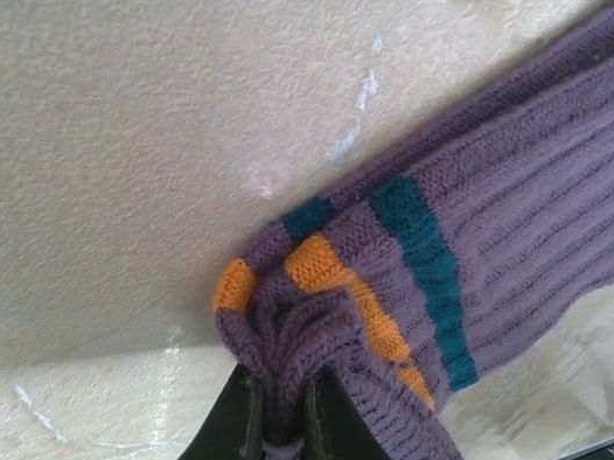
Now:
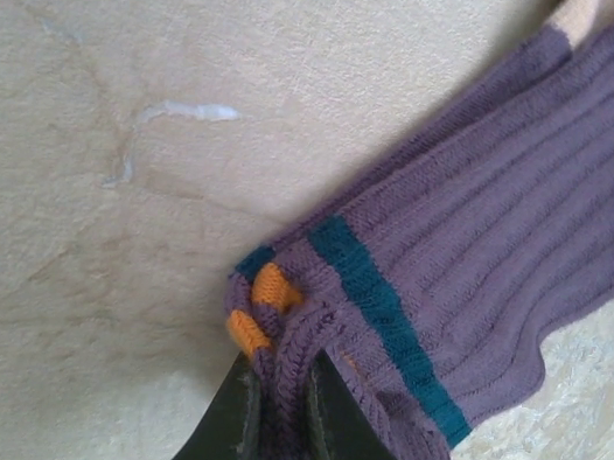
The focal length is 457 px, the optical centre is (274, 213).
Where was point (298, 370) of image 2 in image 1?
moved
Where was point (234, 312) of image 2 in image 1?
moved
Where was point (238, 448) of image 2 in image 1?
on the gripper
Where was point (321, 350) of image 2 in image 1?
on the gripper
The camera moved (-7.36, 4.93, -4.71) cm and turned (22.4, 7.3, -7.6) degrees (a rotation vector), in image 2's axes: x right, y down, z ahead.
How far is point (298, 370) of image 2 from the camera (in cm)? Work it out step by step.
In image 1: it moved, so can't triangulate
Depth by eye ≈ 8.0 cm
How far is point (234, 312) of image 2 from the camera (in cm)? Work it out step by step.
In image 1: it moved, so can't triangulate
Depth by eye ≈ 9.2 cm
